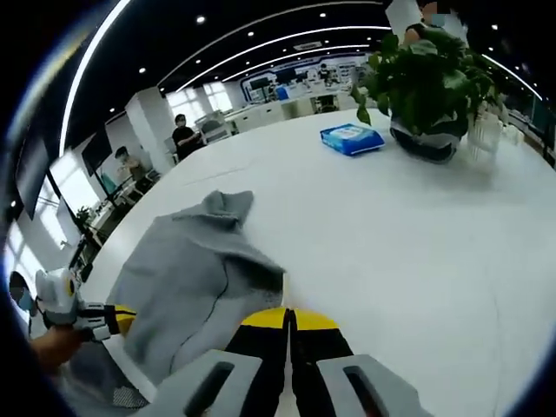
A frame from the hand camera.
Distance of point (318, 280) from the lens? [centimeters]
Approximately 19.0 centimeters
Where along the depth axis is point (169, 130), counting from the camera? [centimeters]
Approximately 316.6 centimeters
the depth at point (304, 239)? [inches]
Approximately 9.5 inches
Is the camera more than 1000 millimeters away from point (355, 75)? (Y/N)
Y
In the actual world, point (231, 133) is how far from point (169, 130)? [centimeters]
Approximately 199.2 centimeters
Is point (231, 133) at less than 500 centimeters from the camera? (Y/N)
Y
